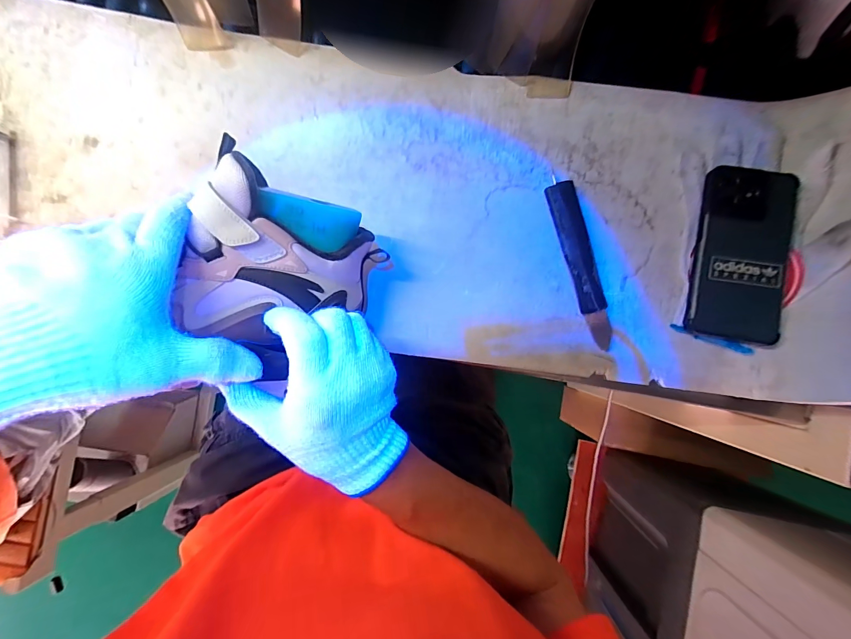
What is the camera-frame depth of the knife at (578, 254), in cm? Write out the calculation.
Edge pixels: (557, 181), (608, 350)
True span parallel to the image plane ≈ 17.2 cm
Apparent span = sqrt((608 - 557)^2 + (350 - 181)^2) = 177 px
Focal length ≈ 370 px
Distance from the camera = focal length * true span / apparent span = 370 * 17.2 / 177 = 36.0 cm
